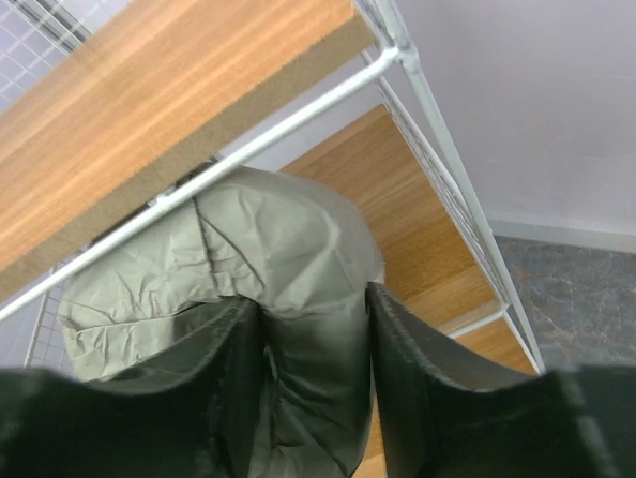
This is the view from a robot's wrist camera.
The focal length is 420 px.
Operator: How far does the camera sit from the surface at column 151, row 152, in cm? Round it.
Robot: ~11 cm
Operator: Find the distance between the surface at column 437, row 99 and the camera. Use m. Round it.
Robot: ~0.39 m
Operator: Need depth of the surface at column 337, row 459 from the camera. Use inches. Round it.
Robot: ~5 in
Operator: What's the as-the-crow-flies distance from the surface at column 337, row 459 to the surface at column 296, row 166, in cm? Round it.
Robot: ~26 cm
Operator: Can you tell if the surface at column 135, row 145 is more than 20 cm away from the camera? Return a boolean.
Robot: False
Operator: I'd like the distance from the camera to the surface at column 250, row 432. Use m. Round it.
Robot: ~0.10 m
